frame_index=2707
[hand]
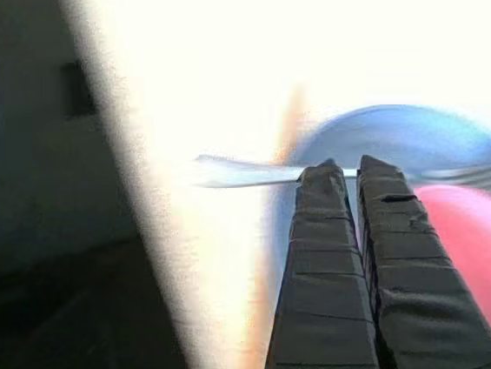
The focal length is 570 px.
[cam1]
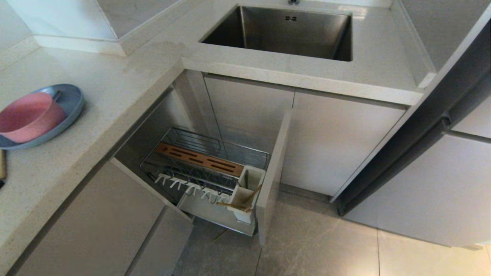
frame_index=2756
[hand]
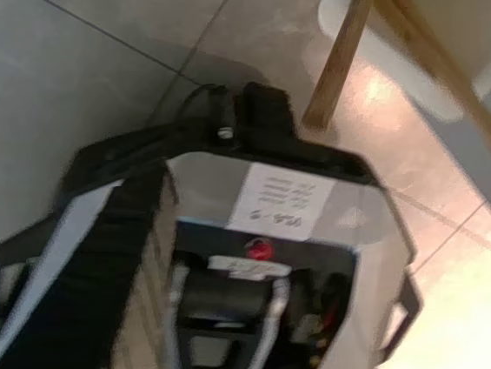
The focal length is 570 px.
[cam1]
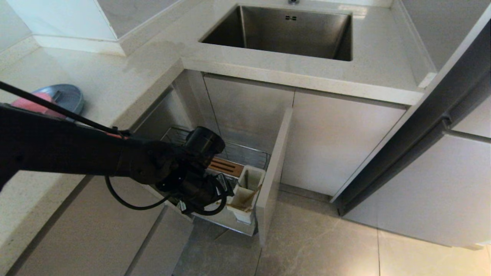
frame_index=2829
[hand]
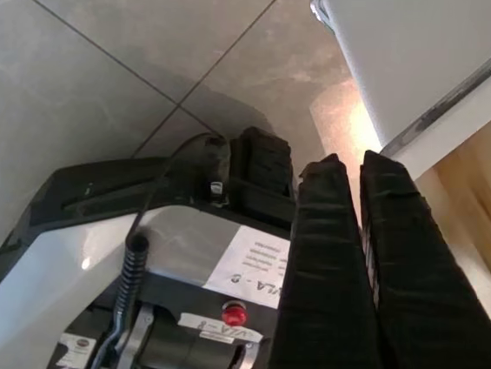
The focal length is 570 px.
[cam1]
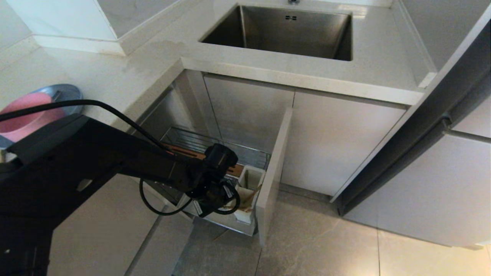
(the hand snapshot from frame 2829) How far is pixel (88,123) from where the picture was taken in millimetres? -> 752 millimetres.
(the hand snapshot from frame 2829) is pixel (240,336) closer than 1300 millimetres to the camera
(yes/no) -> Yes.
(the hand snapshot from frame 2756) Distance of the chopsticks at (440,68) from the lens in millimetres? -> 215 millimetres.
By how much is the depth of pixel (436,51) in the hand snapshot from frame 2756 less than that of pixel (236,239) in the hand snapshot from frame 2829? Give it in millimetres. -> 347 millimetres.
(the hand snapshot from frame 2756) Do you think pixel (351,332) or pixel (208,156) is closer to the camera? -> Pixel (208,156).
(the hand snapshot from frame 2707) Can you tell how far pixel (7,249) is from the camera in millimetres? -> 296 millimetres.
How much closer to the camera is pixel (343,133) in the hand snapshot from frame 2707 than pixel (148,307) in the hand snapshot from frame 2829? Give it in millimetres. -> 346 millimetres.
